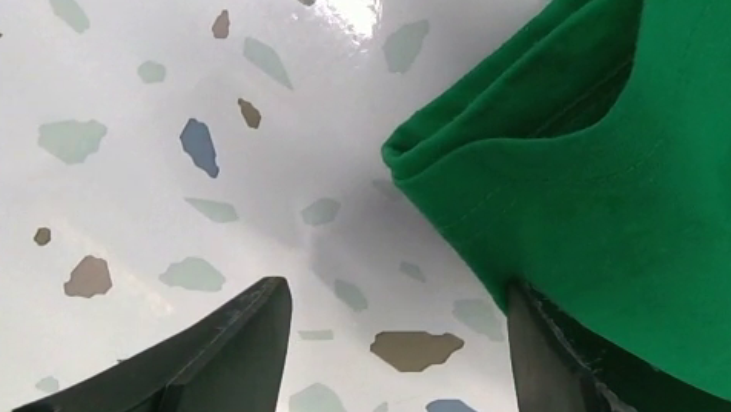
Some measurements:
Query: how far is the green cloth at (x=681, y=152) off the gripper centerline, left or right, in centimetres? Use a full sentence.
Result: Compared with the fingertips, the green cloth at (x=681, y=152) sits off to the side by 6.4 cm to the right.
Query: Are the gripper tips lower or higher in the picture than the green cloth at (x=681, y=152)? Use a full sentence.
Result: The gripper tips are lower in the picture.
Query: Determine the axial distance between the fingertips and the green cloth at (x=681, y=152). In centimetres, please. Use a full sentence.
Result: Along the tool axis, the green cloth at (x=681, y=152) sits beyond the tool tip by 1.3 cm.
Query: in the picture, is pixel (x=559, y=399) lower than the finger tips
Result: Yes.
